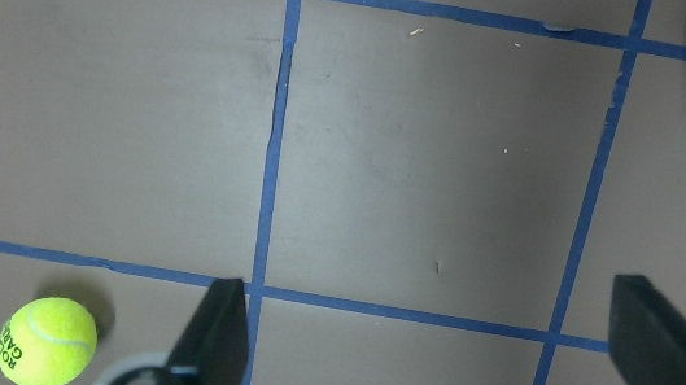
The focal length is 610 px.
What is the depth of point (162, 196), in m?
0.465
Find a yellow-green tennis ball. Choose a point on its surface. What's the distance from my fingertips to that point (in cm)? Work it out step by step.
Where the fingertips would meet: pixel (427, 289), depth ≈ 15.9 cm
Yellow-green tennis ball: pixel (46, 344), depth ≈ 43.7 cm
Ahead = object depth - fingertip depth = 43.7 - 15.9 = 27.8 cm
Right of the fingertips ≈ -25.6 cm
Down from the fingertips ≈ 10.8 cm
Straight-line distance = sqrt(ahead^2 + right^2 + down^2) = sqrt(27.8^2 + (-25.6)^2 + 10.8^2) = 39.3 cm
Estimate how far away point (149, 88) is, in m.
0.443
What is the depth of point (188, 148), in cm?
45.4
